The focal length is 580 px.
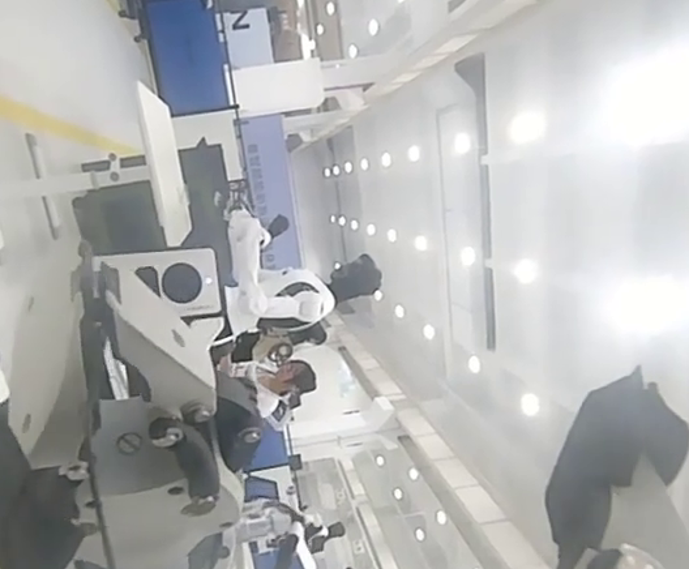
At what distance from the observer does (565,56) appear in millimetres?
5271

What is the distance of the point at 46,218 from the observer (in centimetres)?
258.3

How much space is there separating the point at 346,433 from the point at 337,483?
586 millimetres

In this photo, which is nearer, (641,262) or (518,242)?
(641,262)

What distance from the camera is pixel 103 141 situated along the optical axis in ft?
13.266

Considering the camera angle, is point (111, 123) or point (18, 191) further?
point (111, 123)

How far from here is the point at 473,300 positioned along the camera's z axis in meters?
6.697

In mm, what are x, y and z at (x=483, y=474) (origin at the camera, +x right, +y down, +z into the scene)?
(1539, 2222, 6470)

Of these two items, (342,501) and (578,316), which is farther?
(342,501)

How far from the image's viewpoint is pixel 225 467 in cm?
20.8

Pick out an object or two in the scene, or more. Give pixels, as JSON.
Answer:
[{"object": "thin black zip tie", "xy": [94, 487]}]

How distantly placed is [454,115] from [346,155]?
180.1cm

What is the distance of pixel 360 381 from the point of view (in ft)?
23.421

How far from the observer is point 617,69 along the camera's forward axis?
4.638 metres

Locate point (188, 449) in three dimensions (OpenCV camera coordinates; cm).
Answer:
(-5.6, 6.0, 19.5)

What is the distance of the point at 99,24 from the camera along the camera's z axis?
4.738 m

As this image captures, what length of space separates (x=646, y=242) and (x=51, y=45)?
397.8 centimetres

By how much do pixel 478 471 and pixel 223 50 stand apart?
525.2 centimetres
